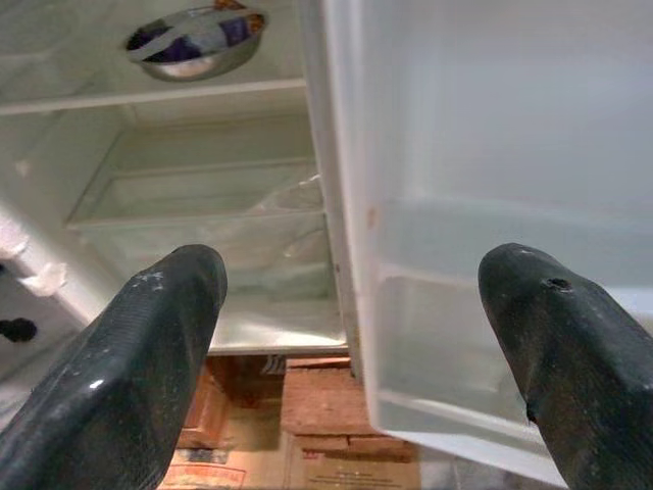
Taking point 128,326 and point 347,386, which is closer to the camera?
point 128,326

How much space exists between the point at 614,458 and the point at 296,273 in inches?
25.23

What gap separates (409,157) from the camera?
0.296 metres

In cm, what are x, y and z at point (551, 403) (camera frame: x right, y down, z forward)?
(3.9, 2.8, 7.2)

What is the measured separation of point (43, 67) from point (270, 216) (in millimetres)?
304

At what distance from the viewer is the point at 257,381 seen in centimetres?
91.2

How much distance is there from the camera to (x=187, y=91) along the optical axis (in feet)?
1.430

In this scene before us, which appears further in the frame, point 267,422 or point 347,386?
point 267,422

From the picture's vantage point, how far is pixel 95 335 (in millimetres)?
61

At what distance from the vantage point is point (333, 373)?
0.706m

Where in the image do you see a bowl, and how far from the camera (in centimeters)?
[195, 40], 44.5 centimeters

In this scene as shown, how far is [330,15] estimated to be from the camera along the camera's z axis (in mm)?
167

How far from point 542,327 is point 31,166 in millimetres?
644

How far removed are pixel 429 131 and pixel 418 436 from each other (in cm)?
41.3

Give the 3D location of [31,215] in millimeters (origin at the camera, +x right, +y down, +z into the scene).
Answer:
(-386, -41, 537)

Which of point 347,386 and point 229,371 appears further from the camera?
point 229,371

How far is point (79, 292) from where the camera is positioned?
0.617m

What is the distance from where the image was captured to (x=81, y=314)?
62.7 centimetres
